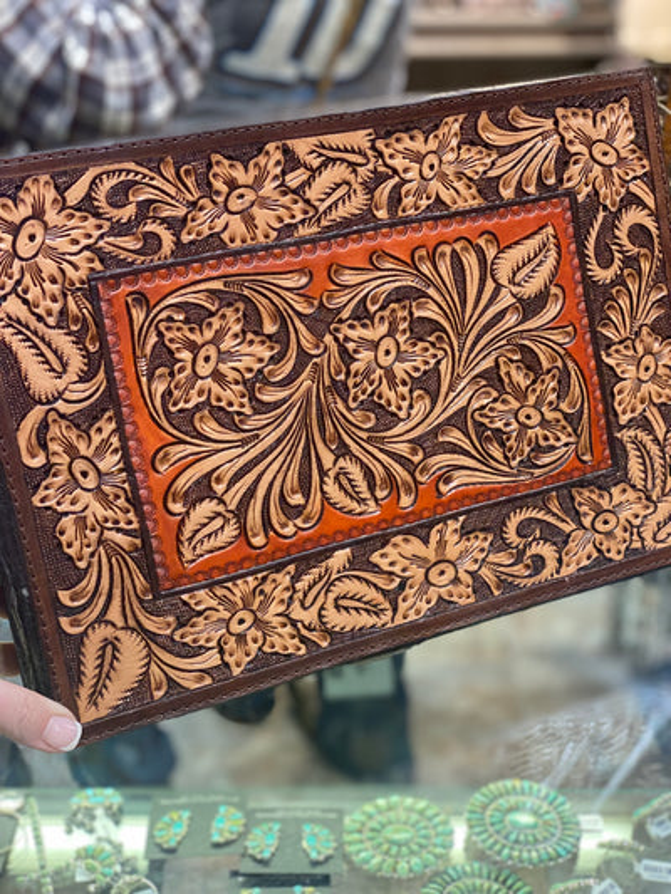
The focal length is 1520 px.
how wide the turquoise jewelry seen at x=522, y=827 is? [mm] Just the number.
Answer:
68
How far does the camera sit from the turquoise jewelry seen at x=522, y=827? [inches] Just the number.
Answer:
34.8
